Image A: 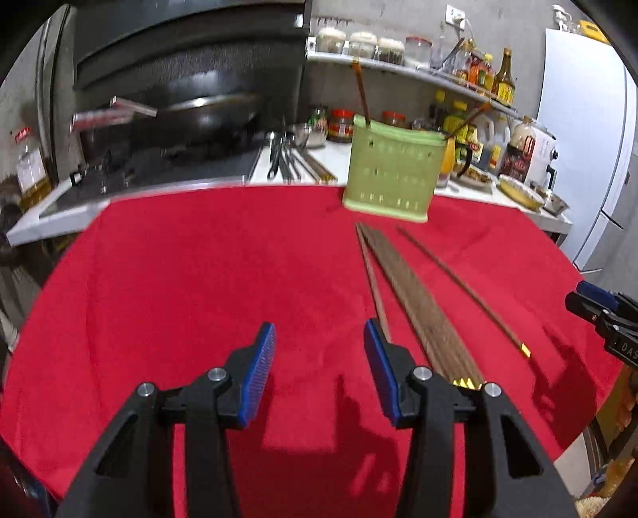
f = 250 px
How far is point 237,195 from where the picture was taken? approx. 15.0 inches
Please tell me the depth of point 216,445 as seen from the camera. approx. 1.8 inches
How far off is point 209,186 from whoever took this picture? approx. 16.1 inches
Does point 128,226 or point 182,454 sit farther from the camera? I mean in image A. point 128,226
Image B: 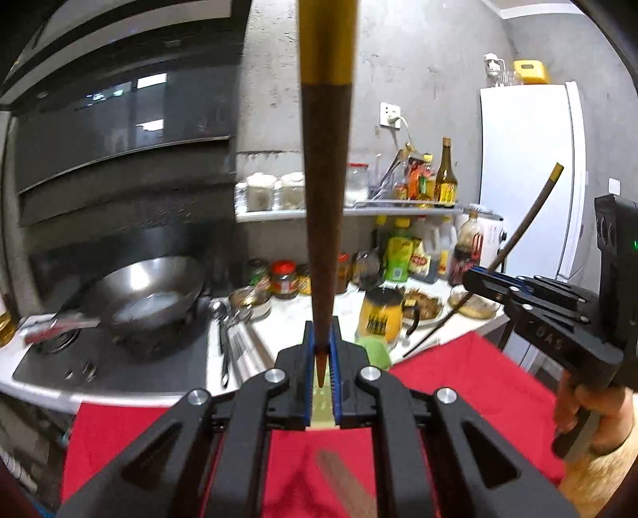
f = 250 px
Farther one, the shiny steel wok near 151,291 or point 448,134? point 448,134
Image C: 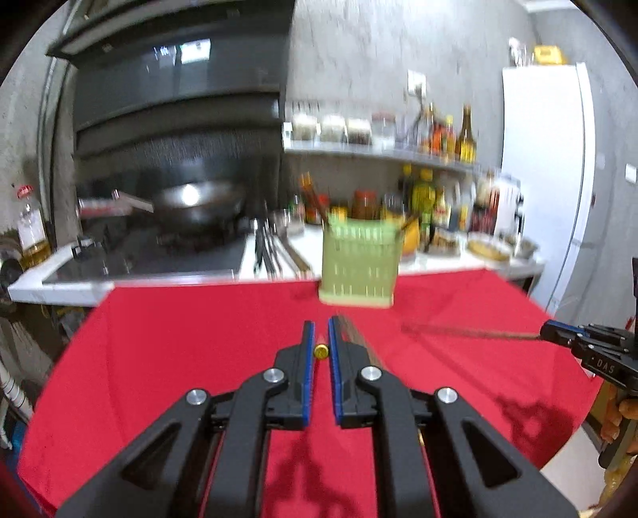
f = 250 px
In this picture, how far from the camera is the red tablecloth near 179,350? approx. 11.8 inches
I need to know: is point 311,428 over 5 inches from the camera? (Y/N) Y
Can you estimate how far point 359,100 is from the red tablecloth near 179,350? approx. 36.7 inches
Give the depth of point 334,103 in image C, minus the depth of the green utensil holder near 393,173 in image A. 16.4 inches
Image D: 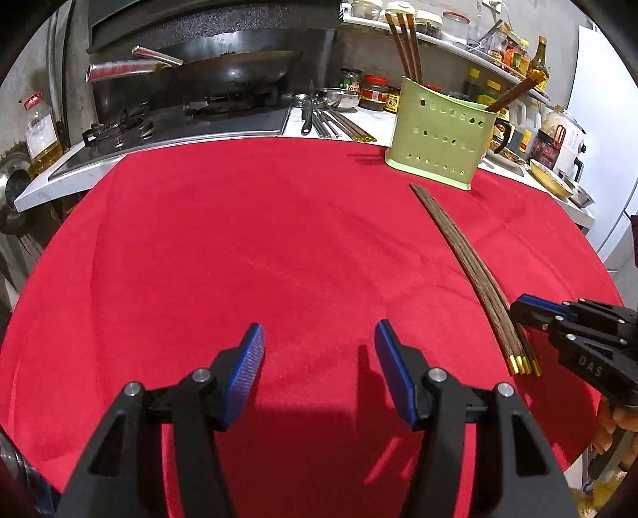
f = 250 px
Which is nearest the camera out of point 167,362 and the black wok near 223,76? point 167,362
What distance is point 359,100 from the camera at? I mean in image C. approx. 29.3 inches
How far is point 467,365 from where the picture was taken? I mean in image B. approx. 18.3 inches
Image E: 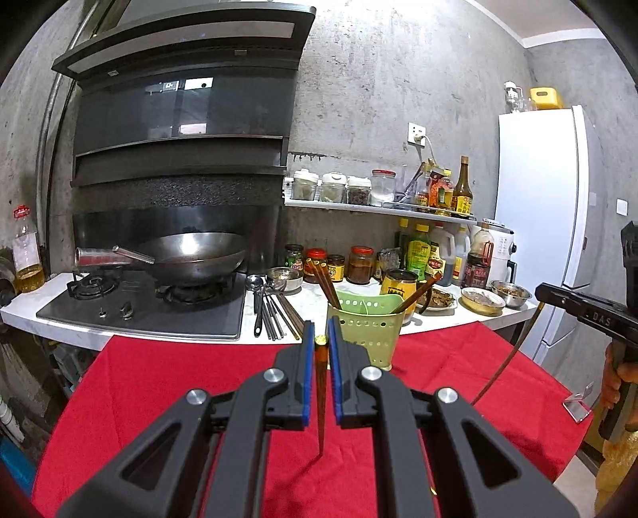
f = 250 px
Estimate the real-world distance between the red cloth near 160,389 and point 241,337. approx. 9.0 inches
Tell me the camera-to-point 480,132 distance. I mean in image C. approx. 33.5 inches
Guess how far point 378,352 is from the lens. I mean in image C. approx. 13.1 inches
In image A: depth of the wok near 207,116 approx. 15.7 inches
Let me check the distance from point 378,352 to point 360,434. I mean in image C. approx. 5.4 inches
